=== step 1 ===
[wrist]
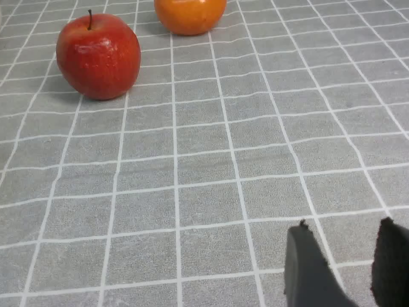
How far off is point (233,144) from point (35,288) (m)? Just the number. 0.186
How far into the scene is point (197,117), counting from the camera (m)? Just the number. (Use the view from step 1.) 0.364
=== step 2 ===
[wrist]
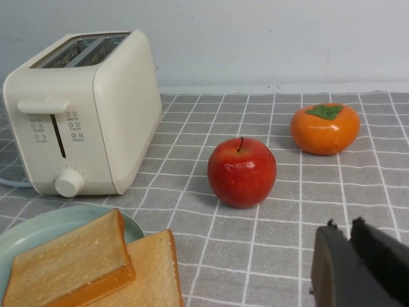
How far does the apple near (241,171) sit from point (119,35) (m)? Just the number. 0.280
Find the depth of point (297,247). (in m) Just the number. 0.400
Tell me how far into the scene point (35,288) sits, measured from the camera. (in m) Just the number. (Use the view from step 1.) 0.241
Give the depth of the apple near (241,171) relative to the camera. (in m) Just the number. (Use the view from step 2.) 0.423
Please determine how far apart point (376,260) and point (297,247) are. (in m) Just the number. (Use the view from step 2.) 0.321
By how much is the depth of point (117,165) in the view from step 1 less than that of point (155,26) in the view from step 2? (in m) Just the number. 0.417
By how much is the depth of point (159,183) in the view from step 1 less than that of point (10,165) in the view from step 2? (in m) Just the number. 0.290
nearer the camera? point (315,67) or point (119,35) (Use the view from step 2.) point (119,35)
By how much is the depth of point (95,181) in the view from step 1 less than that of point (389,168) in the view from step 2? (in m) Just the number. 0.196
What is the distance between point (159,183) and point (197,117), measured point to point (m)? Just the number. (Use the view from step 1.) 0.089
